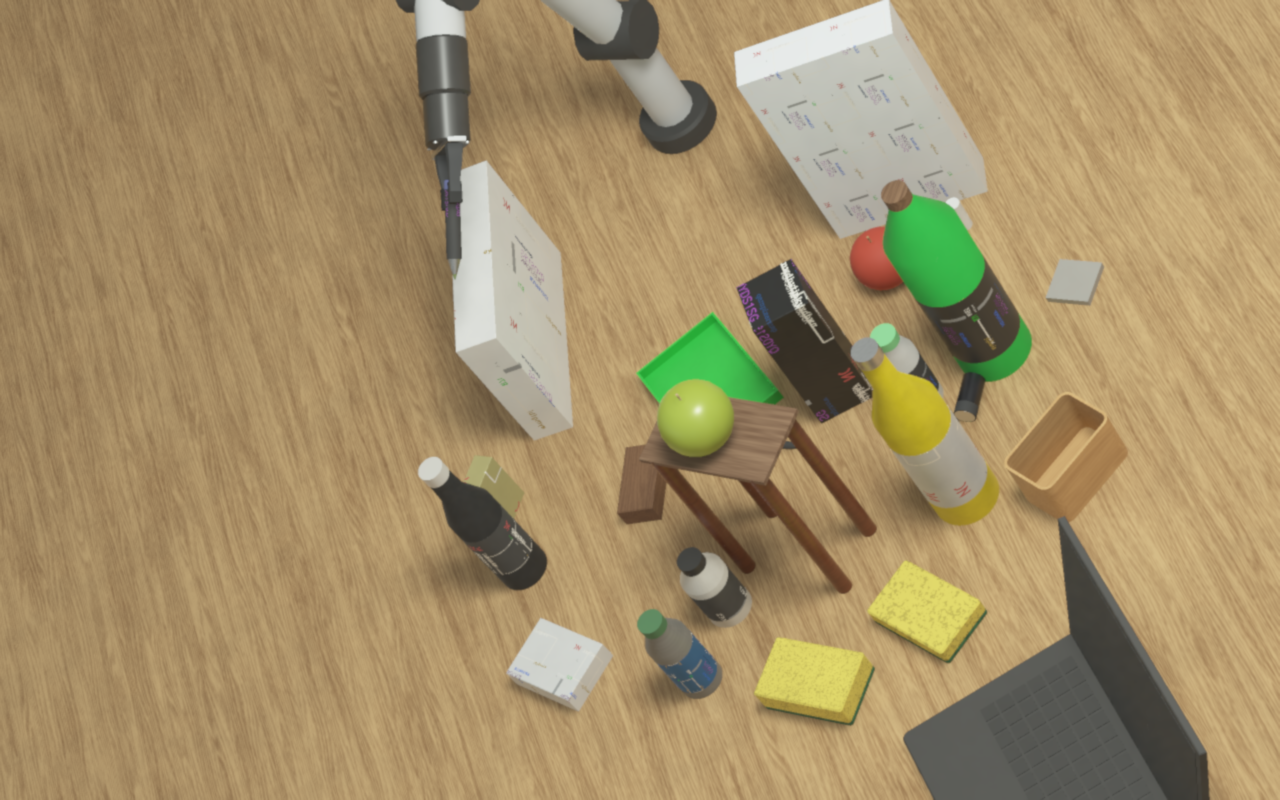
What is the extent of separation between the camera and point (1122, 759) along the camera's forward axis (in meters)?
3.10

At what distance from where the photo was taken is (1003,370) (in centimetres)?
342.7

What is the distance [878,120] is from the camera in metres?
3.48

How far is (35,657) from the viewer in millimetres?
3866

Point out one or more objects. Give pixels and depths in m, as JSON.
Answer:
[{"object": "sponge", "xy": [927, 611], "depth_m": 3.285}, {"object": "block", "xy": [640, 489], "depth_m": 3.544}]

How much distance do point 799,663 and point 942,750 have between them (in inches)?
7.74

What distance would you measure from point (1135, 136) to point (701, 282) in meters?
0.55

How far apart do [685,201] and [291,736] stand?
0.81 m

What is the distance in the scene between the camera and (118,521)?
393.0 cm

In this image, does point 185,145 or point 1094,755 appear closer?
point 1094,755

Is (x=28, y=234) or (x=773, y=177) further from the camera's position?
(x=28, y=234)

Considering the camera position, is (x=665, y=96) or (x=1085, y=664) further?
(x=665, y=96)

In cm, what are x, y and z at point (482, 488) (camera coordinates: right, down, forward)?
(-17.9, 10.0, 349.4)

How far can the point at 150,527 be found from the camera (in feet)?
12.79

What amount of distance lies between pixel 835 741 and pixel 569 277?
798 mm

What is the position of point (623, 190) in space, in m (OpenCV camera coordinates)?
(-0.021, -0.262, 3.851)

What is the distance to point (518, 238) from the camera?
12.175 feet

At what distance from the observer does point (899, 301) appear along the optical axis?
3562mm
